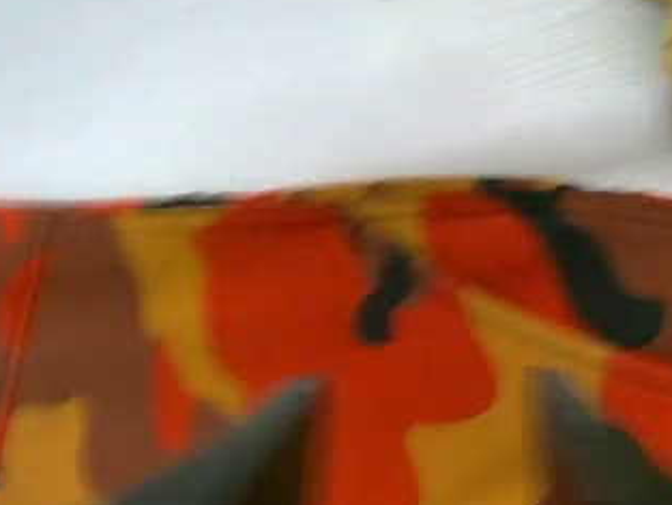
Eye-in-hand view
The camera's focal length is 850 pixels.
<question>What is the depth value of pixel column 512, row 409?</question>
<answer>0.280 m.</answer>
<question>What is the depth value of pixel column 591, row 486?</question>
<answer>0.092 m.</answer>
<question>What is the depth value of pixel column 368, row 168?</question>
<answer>0.343 m.</answer>
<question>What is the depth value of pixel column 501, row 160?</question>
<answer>0.324 m.</answer>
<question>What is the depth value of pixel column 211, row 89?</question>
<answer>0.384 m.</answer>
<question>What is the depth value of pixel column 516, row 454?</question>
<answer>0.274 m.</answer>
